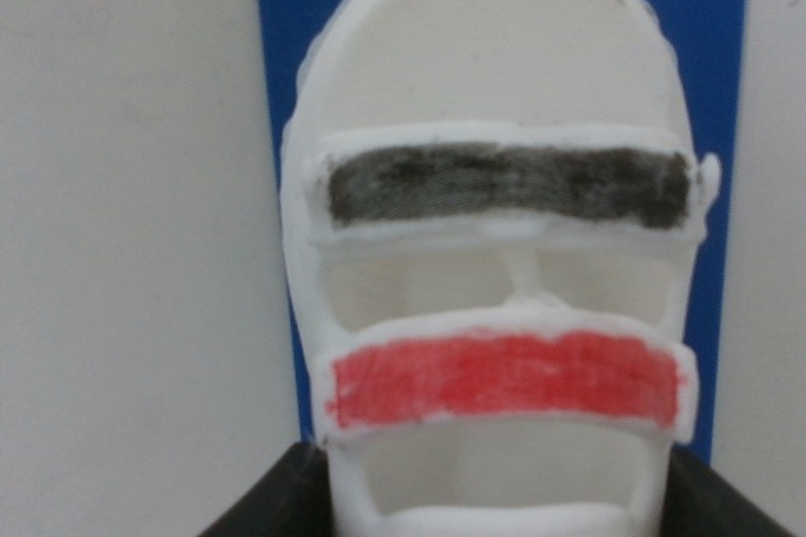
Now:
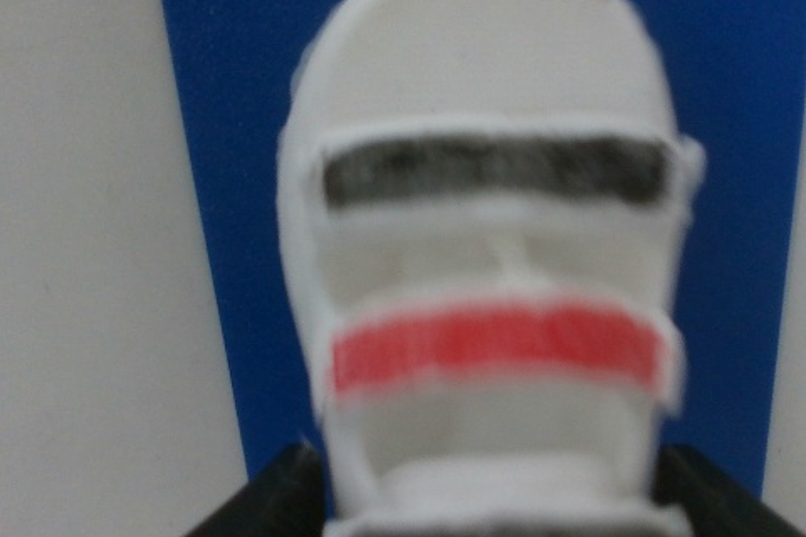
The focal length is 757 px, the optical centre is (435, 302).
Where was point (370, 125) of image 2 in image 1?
moved
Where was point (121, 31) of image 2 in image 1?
[236, 120]
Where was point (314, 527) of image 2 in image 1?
on the gripper
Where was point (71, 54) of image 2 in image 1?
[197, 135]
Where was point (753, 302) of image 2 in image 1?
[698, 336]
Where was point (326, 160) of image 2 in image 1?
moved
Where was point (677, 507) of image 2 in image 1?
on the gripper
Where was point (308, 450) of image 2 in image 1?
on the gripper
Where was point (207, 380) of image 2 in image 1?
[275, 384]
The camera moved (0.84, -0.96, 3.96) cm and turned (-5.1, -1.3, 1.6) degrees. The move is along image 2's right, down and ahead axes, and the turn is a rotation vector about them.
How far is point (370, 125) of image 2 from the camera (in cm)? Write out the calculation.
Same point in image 1: it moved, so can't triangulate
Depth ≈ 8.8 cm
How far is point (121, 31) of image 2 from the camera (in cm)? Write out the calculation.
Same point in image 1: (236, 120)
Lens distortion: small
With the camera's turn undone = (236, 120) rotated by (5.1, 1.3, -1.6) degrees = (243, 54)
Parallax in x = 243 - 121 = 122 px
Pixels from centre = 243 - 435 = -192 px
Depth = (focal length * move right - pixels from centre * move ahead) / parallax = (757 * 0.84 - (-192) * 3.96) / 122 = (635.88 - (-760.32)) / 122 = 1396.2 / 122 = 11.4 cm
